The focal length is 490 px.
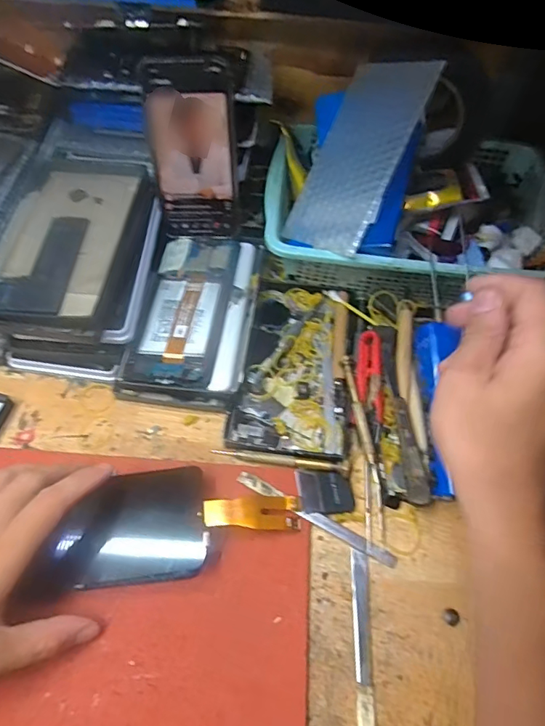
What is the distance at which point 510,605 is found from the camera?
0.25m

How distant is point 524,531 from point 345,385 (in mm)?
188

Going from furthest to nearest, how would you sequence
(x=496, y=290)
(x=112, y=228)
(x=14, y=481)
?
(x=112, y=228) → (x=14, y=481) → (x=496, y=290)

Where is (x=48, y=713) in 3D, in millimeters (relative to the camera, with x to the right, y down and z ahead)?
(-135, 212, 294)

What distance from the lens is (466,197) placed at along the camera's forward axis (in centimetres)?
43.9

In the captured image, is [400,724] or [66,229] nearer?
[400,724]

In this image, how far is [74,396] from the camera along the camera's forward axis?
419 millimetres

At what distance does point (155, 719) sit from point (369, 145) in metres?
0.44

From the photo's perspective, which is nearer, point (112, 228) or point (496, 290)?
point (496, 290)

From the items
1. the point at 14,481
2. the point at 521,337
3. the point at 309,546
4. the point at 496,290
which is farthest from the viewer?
the point at 309,546

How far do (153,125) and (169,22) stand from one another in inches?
3.00

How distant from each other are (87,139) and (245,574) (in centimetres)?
40.8

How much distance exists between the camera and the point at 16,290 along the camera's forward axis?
387mm

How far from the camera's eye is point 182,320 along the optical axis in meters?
0.42

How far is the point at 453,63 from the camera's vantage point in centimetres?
43.5

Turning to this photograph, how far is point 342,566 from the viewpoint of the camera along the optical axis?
35.1cm

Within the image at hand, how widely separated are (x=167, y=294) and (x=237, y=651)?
0.933 feet

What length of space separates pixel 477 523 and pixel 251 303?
259 mm

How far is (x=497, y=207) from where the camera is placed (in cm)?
50.4

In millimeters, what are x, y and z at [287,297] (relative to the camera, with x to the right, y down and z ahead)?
(14, -64, 473)

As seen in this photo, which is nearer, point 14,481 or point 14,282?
point 14,481

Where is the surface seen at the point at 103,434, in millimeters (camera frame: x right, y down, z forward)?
(-139, 59, 401)

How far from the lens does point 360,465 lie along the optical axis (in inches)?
15.36
